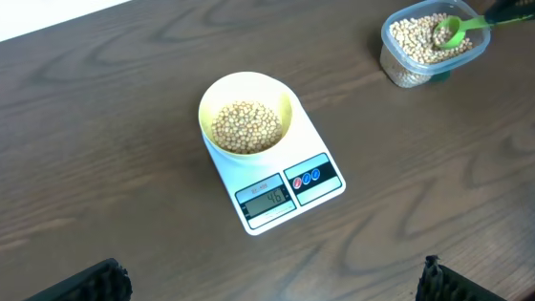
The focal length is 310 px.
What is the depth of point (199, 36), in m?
0.529
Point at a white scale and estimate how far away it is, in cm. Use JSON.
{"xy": [317, 177], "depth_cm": 43.0}
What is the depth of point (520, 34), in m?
0.570
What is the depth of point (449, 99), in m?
0.509
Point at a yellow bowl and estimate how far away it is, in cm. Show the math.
Pixel: (219, 96)
Endpoints: (202, 99), (287, 130)
Apparent size = sqrt((287 - 202)**2 + (130 - 99)**2) = 90 px
Physical size ~ 11.7 cm
Distance from the camera = focal length * physical size / apparent size = 310 * 11.7 / 90 = 40.3 cm
